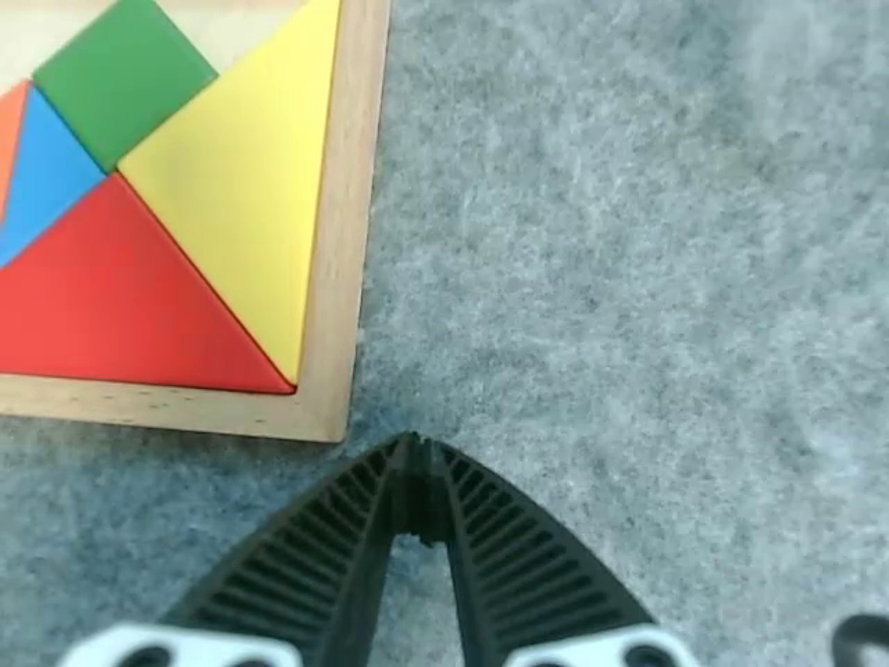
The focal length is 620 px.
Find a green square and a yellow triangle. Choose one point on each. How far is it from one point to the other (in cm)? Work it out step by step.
Green square: at (122, 77), depth: about 14.8 cm
Yellow triangle: at (252, 182), depth: about 14.1 cm
Offset in the image plane: about 4.2 cm
Depth offset = 14.8 - 14.1 = 0.7 cm
Total distance = sqrt(offset in the image plane^2 + depth offset^2) = sqrt(4.2^2 + 0.7^2) = 4.3 cm
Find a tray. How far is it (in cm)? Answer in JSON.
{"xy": [349, 278], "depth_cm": 14.2}
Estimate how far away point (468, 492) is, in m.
0.110
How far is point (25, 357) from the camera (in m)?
0.140
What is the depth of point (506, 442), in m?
0.137
